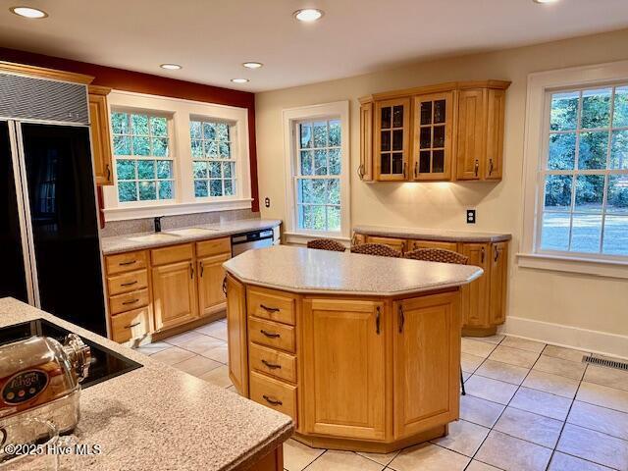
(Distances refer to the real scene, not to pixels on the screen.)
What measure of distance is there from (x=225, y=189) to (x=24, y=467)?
4502 mm

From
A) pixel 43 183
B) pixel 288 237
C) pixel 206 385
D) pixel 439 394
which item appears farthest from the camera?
pixel 288 237

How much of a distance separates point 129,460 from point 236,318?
1.71 m

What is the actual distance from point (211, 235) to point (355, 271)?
6.86 feet

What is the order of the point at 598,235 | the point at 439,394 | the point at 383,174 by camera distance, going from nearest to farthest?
the point at 439,394 → the point at 598,235 → the point at 383,174

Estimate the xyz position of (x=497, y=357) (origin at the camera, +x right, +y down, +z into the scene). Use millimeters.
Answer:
(1457, 967, 3330)

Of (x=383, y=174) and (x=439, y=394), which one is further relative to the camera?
(x=383, y=174)

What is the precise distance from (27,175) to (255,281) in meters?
1.78

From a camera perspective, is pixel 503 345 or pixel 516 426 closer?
pixel 516 426

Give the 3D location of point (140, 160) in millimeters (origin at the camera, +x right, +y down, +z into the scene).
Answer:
(-1739, -754, 4223)

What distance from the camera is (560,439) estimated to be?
2.29 meters

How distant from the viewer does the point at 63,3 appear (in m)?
2.42

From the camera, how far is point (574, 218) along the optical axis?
3494 millimetres

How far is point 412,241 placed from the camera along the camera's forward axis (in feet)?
12.6

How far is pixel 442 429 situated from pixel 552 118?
2.69 metres

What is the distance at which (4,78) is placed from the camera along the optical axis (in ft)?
8.71

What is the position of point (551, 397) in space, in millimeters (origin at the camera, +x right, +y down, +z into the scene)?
(1536, 1048, 2715)

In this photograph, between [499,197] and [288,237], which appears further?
[288,237]

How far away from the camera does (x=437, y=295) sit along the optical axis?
2135 mm

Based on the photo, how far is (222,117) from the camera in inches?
192

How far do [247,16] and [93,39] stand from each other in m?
1.26

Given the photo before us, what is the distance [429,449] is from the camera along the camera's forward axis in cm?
223

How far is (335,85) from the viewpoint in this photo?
459cm
